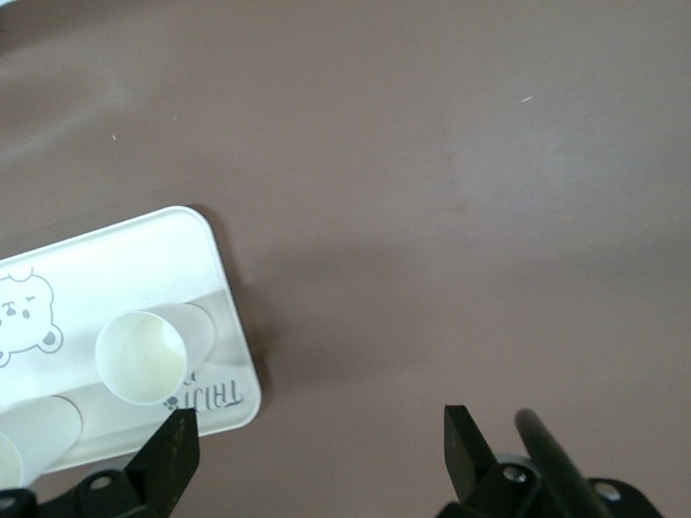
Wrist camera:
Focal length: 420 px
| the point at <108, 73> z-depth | 15.6 inches |
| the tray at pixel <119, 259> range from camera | 16.0 inches |
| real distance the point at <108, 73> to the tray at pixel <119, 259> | 7.0 inches |
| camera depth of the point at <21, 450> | 13.9 inches |
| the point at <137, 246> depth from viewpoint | 15.9 inches |
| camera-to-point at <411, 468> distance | 15.7 inches |
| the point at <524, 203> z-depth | 14.6 inches |
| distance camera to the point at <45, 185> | 16.2 inches |
